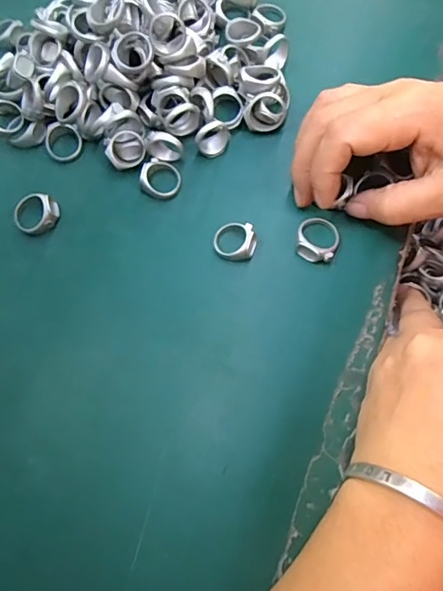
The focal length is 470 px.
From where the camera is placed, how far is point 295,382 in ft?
0.83

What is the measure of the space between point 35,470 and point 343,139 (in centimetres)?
23.1

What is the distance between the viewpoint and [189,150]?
299 mm

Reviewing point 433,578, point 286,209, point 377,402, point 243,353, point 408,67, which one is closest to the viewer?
point 433,578

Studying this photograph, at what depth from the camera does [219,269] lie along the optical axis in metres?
0.27

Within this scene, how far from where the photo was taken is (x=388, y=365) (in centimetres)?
23.2

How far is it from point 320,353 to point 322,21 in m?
0.23

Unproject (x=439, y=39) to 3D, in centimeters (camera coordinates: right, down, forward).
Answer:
(14.6, -17.1, 31.6)

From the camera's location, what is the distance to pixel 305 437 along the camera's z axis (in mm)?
246

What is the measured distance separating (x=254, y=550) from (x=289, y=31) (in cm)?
32.1

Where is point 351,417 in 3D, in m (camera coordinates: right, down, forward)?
(0.068, 0.064, 0.248)

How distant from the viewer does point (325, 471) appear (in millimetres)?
241

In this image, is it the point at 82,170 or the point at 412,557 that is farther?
the point at 82,170

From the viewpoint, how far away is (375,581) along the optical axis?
174 millimetres

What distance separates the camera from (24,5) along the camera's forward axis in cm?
34.4

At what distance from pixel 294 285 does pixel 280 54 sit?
0.509ft

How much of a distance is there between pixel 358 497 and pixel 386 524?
0.02 meters

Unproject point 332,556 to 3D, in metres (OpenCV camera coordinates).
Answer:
(0.044, 0.104, 0.188)

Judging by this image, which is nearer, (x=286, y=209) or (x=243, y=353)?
(x=243, y=353)

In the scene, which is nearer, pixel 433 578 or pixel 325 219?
pixel 433 578

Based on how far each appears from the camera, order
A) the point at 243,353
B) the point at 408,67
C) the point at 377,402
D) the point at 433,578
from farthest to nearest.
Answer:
the point at 408,67 > the point at 243,353 > the point at 377,402 > the point at 433,578

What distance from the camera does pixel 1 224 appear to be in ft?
0.94

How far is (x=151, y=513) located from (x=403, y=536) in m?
0.12
